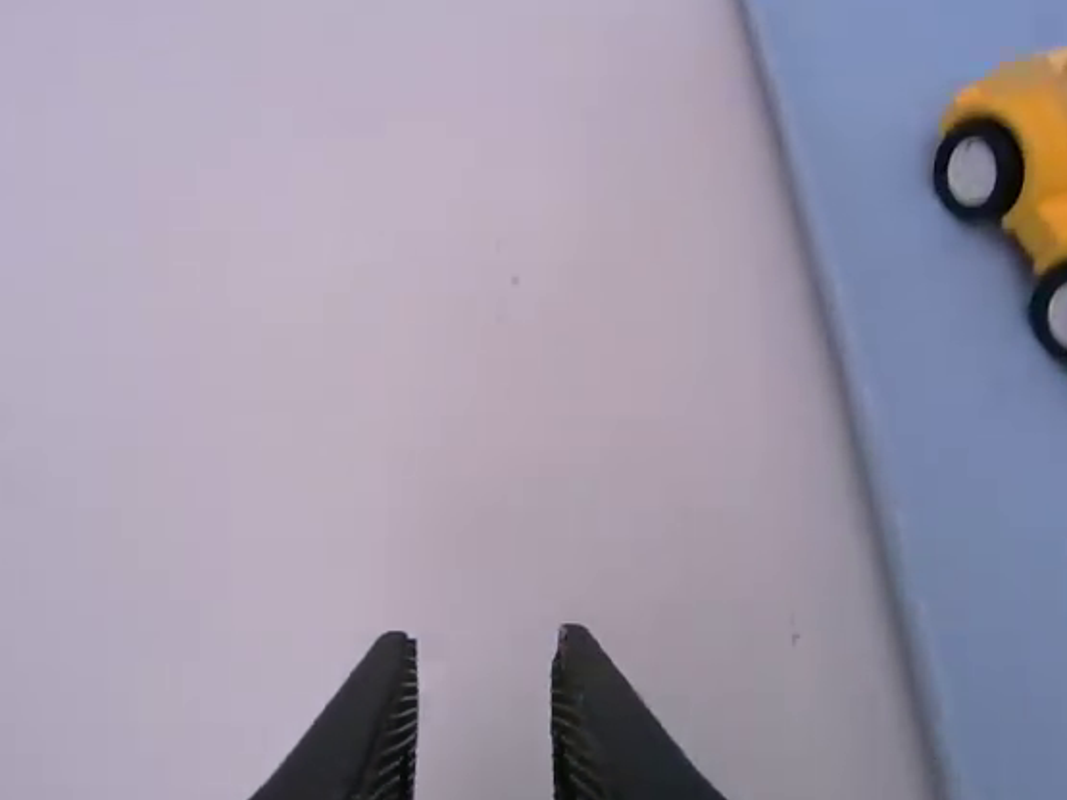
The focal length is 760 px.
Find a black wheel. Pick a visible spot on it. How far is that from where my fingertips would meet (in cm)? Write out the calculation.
Where the fingertips would meet: at (484, 670), depth ~ 9.5 cm
Black wheel: at (979, 158), depth ~ 20.4 cm
Forward = object depth - fingertip depth = 20.4 - 9.5 = 10.9 cm
Right of the fingertips ~ 13.6 cm
Down from the fingertips ~ -9.9 cm
Straight-line distance = sqrt(forward**2 + right**2 + down**2) = sqrt(10.9**2 + 13.6**2 + (-9.9)**2) = 20.0 cm
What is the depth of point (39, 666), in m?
0.170
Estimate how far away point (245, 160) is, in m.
0.234
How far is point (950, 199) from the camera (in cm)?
21.3
